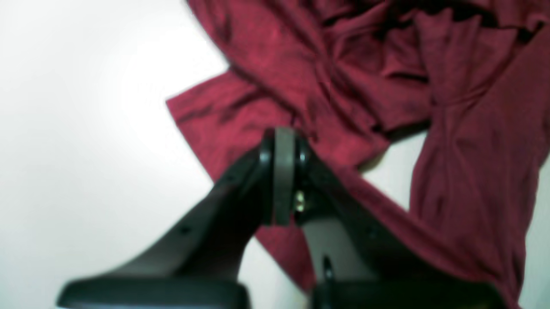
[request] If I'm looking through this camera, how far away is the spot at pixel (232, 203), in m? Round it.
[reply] 0.08 m
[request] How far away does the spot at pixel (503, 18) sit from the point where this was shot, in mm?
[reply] 169 mm
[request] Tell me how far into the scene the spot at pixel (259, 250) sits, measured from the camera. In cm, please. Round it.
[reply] 17 cm
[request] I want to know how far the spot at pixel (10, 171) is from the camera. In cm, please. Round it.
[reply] 18 cm
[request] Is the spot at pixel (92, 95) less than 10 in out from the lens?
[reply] yes
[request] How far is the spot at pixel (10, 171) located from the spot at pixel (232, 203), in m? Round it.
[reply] 0.22 m
